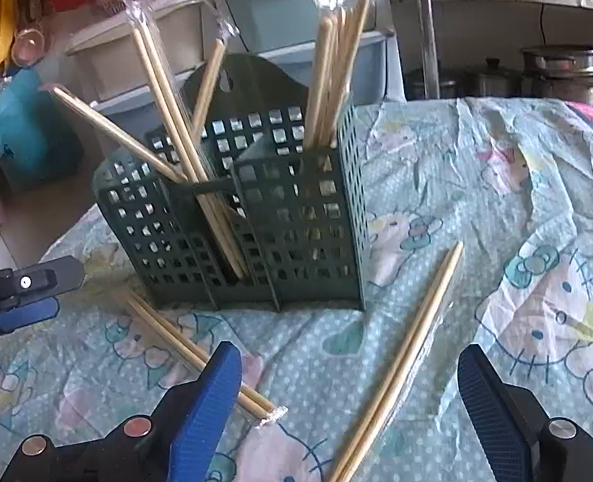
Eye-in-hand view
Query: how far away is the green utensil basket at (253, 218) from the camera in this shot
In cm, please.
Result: In camera coordinates, the green utensil basket at (253, 218) has a depth of 22.3 centimetres.
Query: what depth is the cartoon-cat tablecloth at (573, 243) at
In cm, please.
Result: The picture puts the cartoon-cat tablecloth at (573, 243) at a depth of 21.6 centimetres.
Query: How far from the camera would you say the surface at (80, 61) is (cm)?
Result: From the lens, the surface at (80, 61) is about 69.8 centimetres away.
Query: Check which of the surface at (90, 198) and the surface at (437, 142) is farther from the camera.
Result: Seen from the camera, of the surface at (90, 198) and the surface at (437, 142) the further one is the surface at (90, 198).
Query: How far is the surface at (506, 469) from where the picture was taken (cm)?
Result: Judging by eye, the surface at (506, 469) is 6.7 centimetres from the camera.
